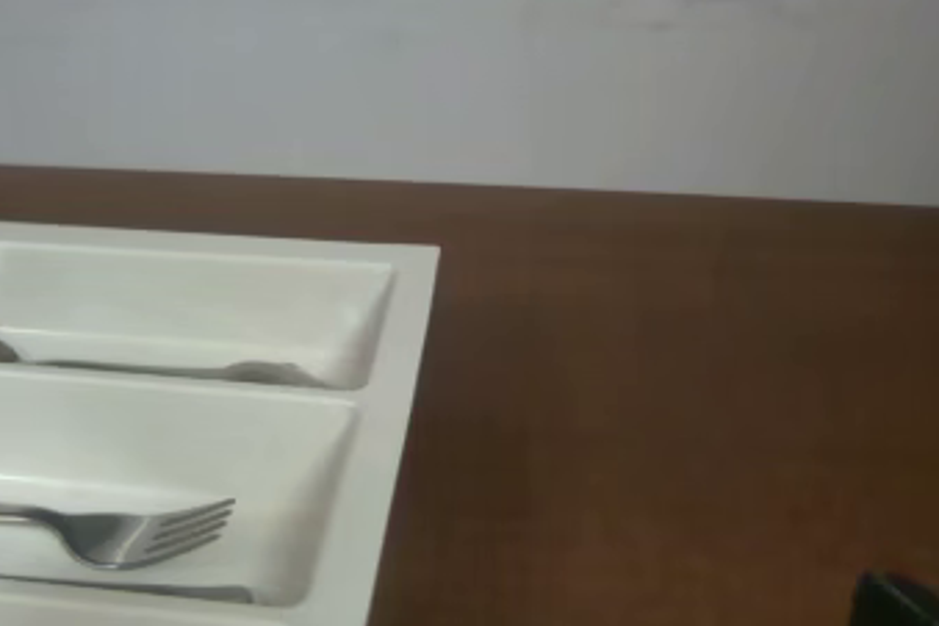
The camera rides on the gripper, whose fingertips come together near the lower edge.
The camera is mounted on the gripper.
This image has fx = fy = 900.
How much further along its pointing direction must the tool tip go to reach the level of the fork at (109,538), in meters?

about 0.188 m

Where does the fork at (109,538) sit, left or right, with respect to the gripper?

left

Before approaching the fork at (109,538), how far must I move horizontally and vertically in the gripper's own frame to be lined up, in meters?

left: 0.110 m, down: 0.151 m

